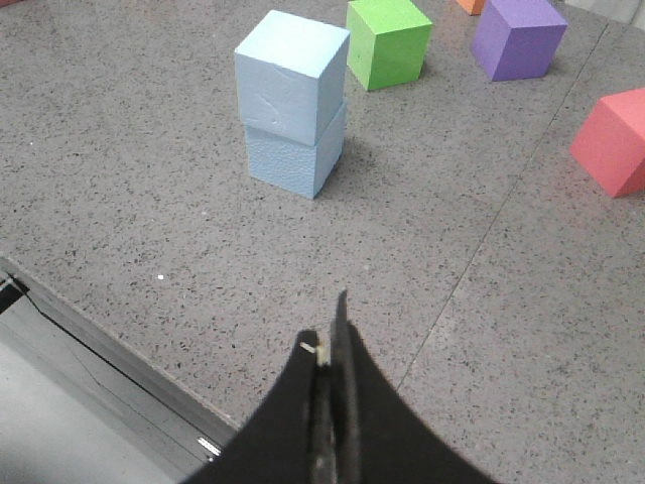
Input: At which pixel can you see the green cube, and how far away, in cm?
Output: (390, 41), 46.1cm
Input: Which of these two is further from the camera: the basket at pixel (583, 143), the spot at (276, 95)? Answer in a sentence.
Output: The camera can't see the basket from here.
